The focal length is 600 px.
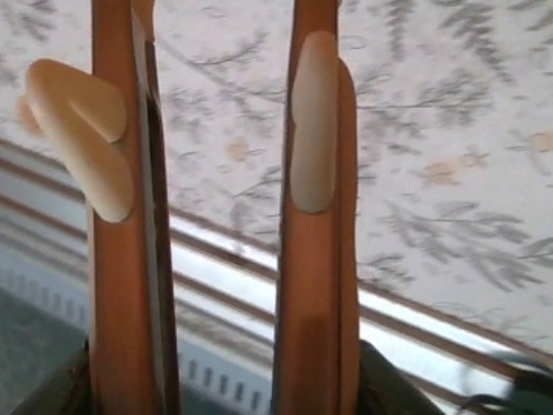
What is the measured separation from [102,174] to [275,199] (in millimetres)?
226

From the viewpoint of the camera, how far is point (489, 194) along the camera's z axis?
0.259 m

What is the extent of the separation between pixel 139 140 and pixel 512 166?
202 millimetres

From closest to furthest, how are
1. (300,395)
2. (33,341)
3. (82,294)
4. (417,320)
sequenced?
(300,395) → (417,320) → (82,294) → (33,341)

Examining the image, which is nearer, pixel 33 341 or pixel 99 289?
pixel 99 289

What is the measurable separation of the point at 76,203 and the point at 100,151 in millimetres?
300

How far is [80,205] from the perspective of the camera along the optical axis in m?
0.360

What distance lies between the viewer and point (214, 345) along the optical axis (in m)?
0.367

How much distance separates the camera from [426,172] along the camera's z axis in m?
0.265

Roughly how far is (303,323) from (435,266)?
219 millimetres

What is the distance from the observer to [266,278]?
0.330m

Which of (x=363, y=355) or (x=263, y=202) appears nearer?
(x=363, y=355)

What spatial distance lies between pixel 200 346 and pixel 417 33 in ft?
0.751

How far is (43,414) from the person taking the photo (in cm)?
6.7

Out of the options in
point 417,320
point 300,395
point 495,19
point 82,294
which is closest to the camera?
point 300,395

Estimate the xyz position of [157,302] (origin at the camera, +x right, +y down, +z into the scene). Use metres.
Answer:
(-0.016, 0.013, 0.079)

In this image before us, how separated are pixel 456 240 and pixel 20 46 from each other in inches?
9.98

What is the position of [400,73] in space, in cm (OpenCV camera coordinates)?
(5.0, -5.5, 24.9)

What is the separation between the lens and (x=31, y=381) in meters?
0.474

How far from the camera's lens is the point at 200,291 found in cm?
35.1

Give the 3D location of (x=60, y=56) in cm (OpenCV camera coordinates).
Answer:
(-11.9, -8.3, 31.6)

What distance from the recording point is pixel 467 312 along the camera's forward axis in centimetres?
29.0

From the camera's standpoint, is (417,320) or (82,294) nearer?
(417,320)
